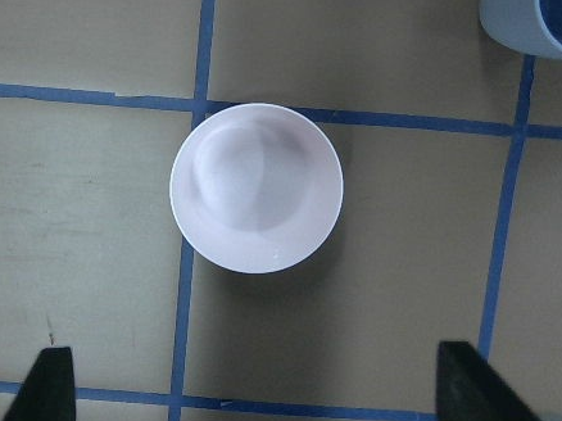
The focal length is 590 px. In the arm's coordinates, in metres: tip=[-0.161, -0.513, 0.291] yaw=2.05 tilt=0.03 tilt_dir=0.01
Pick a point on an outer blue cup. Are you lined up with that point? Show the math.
Outer blue cup: pixel (530, 22)
Going straight down, the gripper lands at: (227, 168)
Offset right in the image ≈ 0.174 m
Offset up in the image ≈ 0.101 m
Image right, in the arm's axes = (cos(yaw), sin(yaw)) = (cos(2.05), sin(2.05)) = (-0.461, 0.887)
Image up, in the arm's axes = (-sin(yaw), cos(yaw)) = (-0.887, -0.461)
Move = offset right · image right + offset up · image up = 0.174 · (-0.461, 0.887) + 0.101 · (-0.887, -0.461) = (-0.170, 0.108) m
New position = tip + move = (-0.161, -0.513) + (-0.170, 0.108) = (-0.331, -0.405) m
Length of the move = √((-0.170)² + 0.108²) = 0.201 m
Lined up (within 0.02 m)? 0.201 ≥ 0.02, so no
